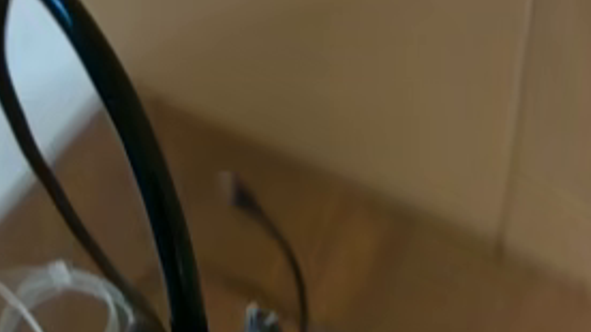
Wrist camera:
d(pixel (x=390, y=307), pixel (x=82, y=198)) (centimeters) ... 30
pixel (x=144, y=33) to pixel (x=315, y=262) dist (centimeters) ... 25
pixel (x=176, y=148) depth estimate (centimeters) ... 66
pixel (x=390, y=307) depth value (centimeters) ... 55
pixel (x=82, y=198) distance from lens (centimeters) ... 65
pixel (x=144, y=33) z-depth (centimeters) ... 61
